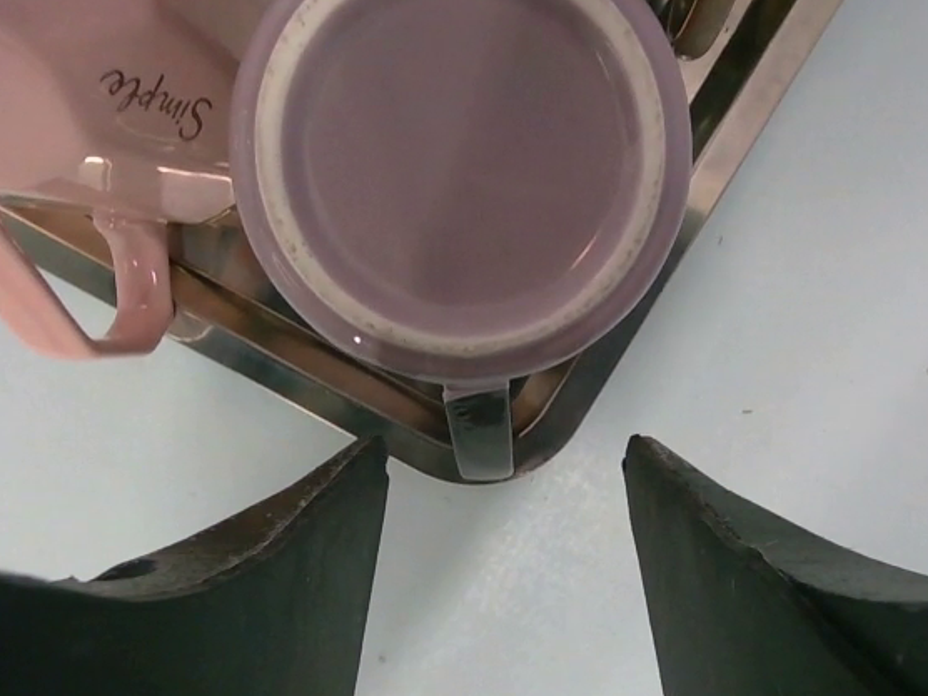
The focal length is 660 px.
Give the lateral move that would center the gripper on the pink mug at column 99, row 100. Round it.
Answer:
7 cm left
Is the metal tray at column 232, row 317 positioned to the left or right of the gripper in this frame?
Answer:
left
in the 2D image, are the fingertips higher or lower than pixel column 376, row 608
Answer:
higher
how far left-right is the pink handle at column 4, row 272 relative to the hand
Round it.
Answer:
10 cm left
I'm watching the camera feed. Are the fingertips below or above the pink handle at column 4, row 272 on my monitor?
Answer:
below
